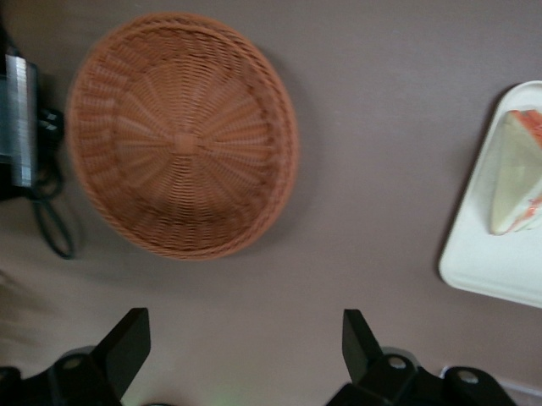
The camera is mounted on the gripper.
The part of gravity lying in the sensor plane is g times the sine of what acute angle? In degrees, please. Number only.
17

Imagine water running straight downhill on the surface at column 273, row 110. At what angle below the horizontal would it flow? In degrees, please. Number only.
58

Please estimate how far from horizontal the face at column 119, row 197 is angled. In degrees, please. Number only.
53

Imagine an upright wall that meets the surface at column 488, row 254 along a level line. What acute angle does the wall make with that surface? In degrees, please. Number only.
89

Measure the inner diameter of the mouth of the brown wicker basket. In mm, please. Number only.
275

